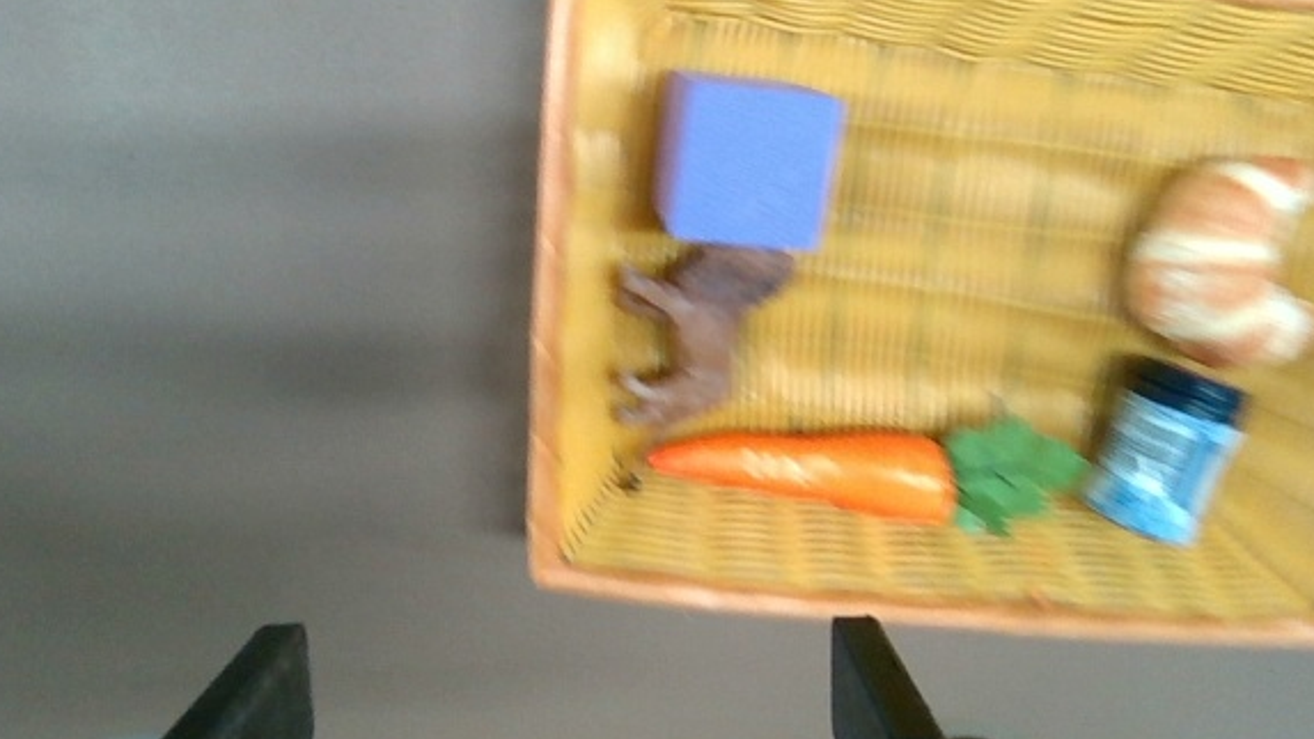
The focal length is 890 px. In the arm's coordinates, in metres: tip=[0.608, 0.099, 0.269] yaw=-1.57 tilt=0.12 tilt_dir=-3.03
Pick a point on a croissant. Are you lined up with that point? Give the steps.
Croissant: pixel (1202, 288)
Going straight down, the gripper lands at: (596, 325)
Offset right in the picture ~ 0.265 m
Offset up in the picture ~ 0.012 m
Picture right, in the arm's axes = (cos(yaw), sin(yaw)) = (cos(-1.57), sin(-1.57)) = (0.001, -1.000)
Picture up, in the arm's axes = (-sin(yaw), cos(yaw)) = (1.000, 0.001)
Move = offset right * picture right + offset up * picture up = 0.265 * (0.001, -1.000) + 0.012 * (1.000, 0.001) = (0.012, -0.265) m
New position = tip + move = (0.608, 0.099) + (0.012, -0.265) = (0.620, -0.166) m
Distance to move = sqrt(0.012**2 + (-0.265)**2) = 0.265 m
Lined up (within 0.02 m)? 0.265 >= 0.02, so no
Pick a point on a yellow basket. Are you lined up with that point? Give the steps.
Yellow basket: pixel (1028, 86)
Going straight down, the gripper lands at: (596, 325)
Offset right in the picture ~ 0.198 m
Offset up in the picture ~ 0.099 m
Picture right, in the arm's axes = (cos(yaw), sin(yaw)) = (cos(-1.57), sin(-1.57)) = (0.001, -1.000)
Picture up, in the arm's axes = (-sin(yaw), cos(yaw)) = (1.000, 0.001)
Move = offset right * picture right + offset up * picture up = 0.198 * (0.001, -1.000) + 0.099 * (1.000, 0.001) = (0.099, -0.198) m
New position = tip + move = (0.608, 0.099) + (0.099, -0.198) = (0.707, -0.099) m
Distance to move = sqrt(0.099**2 + (-0.198)**2) = 0.221 m
Lined up (within 0.02 m)? 0.221 >= 0.02, so no
